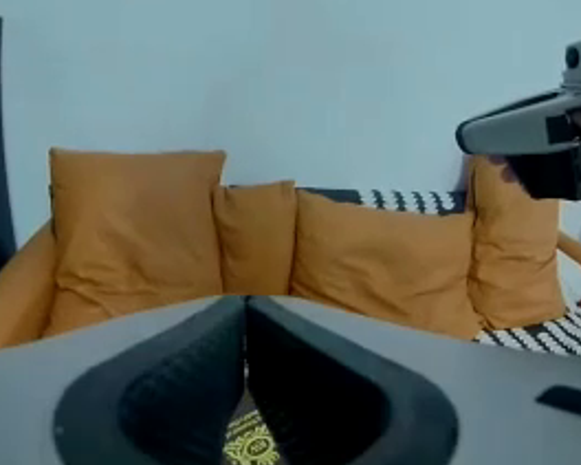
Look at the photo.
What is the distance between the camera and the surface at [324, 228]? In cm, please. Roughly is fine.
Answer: 71
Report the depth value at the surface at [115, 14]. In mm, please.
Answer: 555
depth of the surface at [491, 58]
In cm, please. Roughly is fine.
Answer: 82
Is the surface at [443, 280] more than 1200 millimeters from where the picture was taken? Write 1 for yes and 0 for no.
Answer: 0
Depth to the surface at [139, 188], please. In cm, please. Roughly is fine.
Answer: 60
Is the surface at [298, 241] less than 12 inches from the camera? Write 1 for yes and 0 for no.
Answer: 0
